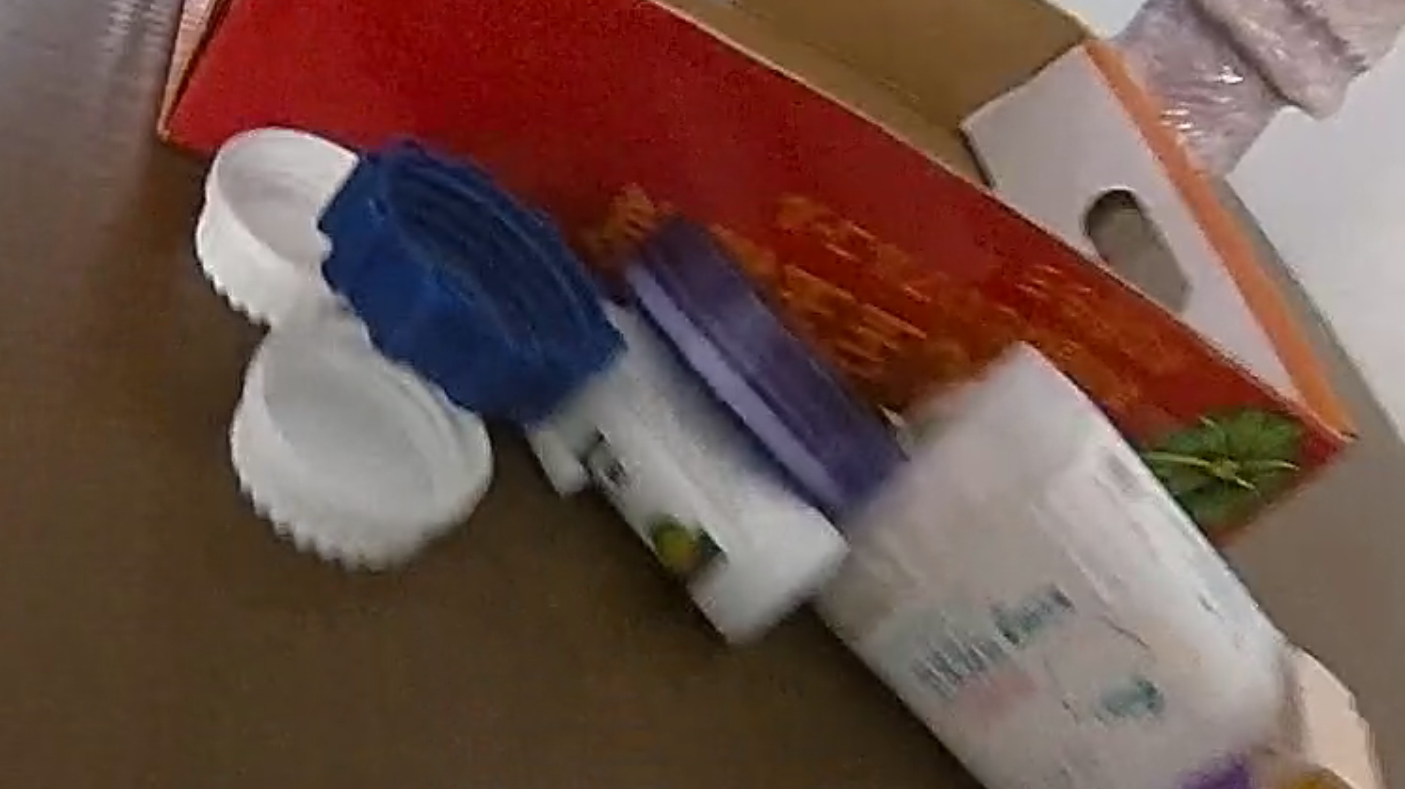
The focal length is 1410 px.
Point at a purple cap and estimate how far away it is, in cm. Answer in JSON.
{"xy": [684, 277], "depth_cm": 24.9}
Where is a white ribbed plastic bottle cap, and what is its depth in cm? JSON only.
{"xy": [266, 200], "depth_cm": 23.5}
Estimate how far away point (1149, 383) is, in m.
0.333
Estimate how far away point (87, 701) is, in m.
0.179
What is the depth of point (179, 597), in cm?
19.7
